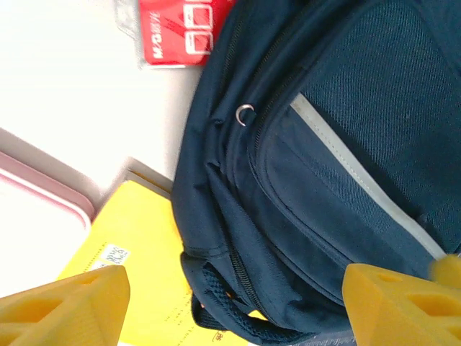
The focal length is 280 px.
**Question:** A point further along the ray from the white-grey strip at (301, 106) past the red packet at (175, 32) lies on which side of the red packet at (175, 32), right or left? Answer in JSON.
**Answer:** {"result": "left"}

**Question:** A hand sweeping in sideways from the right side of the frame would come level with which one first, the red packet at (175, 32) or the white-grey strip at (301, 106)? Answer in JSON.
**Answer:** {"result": "the white-grey strip"}

